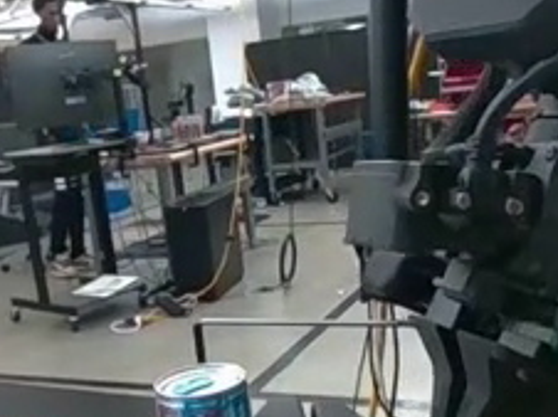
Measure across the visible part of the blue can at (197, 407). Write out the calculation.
Real size ≈ 5.0 cm
Endpoints: (159, 415), (249, 397)
Apparent size = √((249 - 159)² + (415 - 397)²) = 92 px
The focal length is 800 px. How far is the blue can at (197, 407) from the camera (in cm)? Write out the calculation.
Distance = focal length · real size / apparent size = 800 · 5.0 / 92 = 43.5 cm
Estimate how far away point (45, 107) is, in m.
4.207
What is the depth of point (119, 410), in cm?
316.3
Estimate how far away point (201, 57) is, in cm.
568.2
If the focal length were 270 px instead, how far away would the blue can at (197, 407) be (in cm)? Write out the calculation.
Distance = focal length · real size / apparent size = 270 · 5.0 / 92 = 14.7 cm
